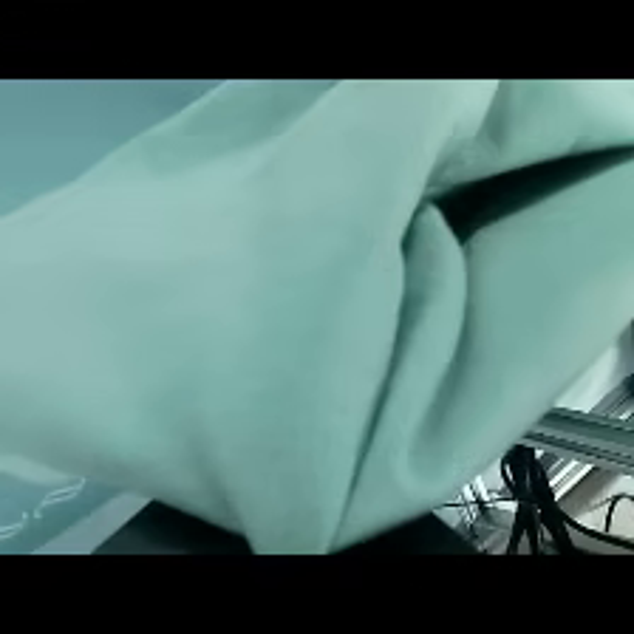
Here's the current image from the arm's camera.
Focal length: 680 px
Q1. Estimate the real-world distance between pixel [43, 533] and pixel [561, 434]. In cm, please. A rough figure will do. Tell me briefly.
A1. It comes to 39cm.

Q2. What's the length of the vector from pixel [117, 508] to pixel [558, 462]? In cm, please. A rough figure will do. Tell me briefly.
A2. That's roughly 36cm.

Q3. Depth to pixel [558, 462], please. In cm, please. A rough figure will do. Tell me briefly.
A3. I'd estimate 55cm.

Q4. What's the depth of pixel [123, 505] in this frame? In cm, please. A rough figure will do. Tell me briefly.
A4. 39cm, roughly.

